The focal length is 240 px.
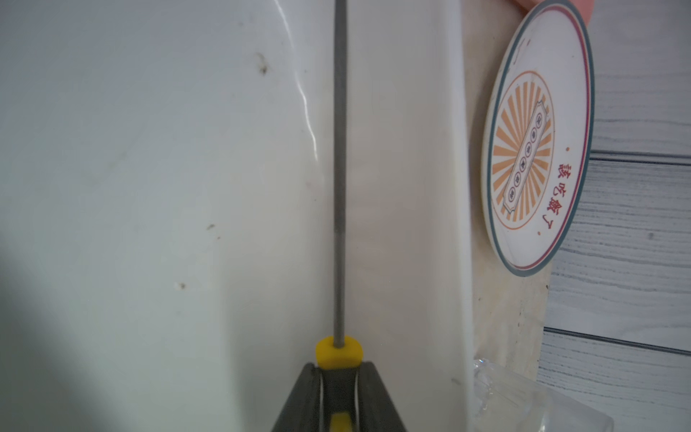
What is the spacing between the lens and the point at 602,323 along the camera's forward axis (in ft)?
0.969

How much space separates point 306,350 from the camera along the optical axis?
0.393 ft

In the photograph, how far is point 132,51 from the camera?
6.9 centimetres

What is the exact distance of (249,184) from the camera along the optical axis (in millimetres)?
91

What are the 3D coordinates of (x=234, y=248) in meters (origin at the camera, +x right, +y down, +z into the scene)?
(-0.040, 0.008, 0.092)

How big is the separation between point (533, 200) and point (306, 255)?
218 mm

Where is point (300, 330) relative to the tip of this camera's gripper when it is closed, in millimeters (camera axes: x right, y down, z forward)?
(-20, -4, 20)

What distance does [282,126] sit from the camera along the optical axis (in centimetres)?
9.4

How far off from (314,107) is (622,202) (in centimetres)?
35.4

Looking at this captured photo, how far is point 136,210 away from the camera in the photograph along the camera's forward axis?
0.244 feet

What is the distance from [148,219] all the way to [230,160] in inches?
1.21

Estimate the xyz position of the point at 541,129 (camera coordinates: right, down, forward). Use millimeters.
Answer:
(169, -76, 204)

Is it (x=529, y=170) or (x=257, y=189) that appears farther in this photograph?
(x=529, y=170)

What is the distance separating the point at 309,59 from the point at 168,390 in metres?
0.126

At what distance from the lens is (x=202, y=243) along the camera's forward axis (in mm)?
85

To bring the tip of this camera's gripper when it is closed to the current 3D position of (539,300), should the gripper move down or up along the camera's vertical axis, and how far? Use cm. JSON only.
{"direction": "down", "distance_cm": 3.7}

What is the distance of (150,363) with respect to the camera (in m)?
0.083

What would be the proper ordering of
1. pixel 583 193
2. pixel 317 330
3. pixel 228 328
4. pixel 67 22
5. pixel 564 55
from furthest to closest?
pixel 583 193 → pixel 564 55 → pixel 317 330 → pixel 228 328 → pixel 67 22

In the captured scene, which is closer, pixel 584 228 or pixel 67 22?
pixel 67 22

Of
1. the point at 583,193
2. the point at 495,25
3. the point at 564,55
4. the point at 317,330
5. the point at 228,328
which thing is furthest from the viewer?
the point at 583,193

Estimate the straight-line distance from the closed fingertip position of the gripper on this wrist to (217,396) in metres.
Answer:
0.053

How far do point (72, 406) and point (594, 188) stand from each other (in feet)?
1.401

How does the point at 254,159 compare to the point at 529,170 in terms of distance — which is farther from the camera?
the point at 529,170

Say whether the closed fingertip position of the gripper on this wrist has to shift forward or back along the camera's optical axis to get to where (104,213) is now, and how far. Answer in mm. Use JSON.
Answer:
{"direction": "back", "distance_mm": 25}

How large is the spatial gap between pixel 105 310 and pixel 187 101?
0.215 feet

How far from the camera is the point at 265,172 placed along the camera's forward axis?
9.3 cm

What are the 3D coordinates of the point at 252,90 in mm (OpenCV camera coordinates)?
(-32, -45, 86)
